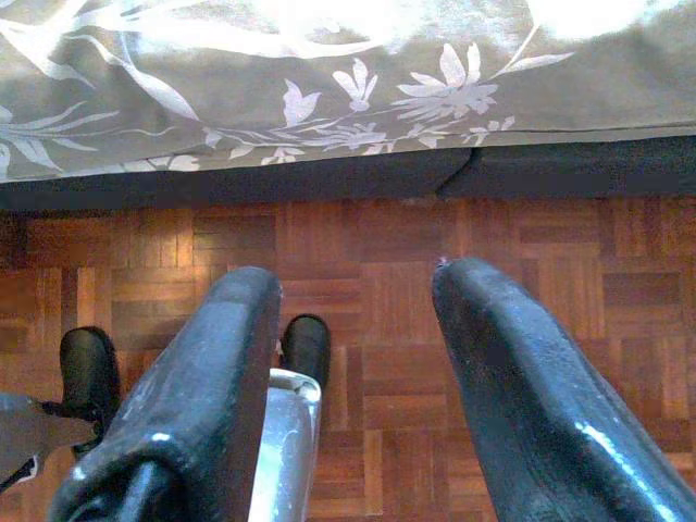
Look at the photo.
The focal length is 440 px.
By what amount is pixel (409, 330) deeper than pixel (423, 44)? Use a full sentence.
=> The camera's distance to pixel (409, 330) is greater than its distance to pixel (423, 44) by 16.0 inches.
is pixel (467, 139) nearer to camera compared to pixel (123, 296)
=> Yes.
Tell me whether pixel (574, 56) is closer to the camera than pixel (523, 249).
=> Yes.
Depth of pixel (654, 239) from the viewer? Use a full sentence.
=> Pixel (654, 239) is at a depth of 28.1 inches.
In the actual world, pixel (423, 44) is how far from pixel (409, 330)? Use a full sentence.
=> The distance separating pixel (423, 44) and pixel (409, 330) is roughly 19.1 inches.
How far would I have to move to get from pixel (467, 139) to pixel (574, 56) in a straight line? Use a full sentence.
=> Measured point to point, pixel (467, 139) and pixel (574, 56) are 4.8 inches apart.
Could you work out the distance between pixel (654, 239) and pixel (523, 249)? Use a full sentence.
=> From pixel (654, 239) to pixel (523, 249) it is 8.7 inches.
